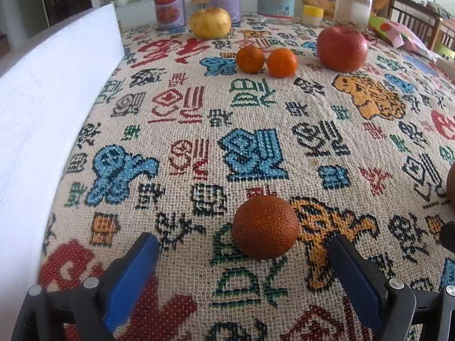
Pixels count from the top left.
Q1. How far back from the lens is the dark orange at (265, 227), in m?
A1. approximately 0.094 meters

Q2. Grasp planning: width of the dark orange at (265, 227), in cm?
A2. approximately 3.0 centimeters

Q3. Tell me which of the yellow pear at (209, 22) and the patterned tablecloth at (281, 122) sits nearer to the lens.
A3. the patterned tablecloth

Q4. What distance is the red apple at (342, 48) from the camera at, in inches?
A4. approximately 8.3 inches

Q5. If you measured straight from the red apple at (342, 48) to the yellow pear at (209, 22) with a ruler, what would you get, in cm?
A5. approximately 19.6 centimeters

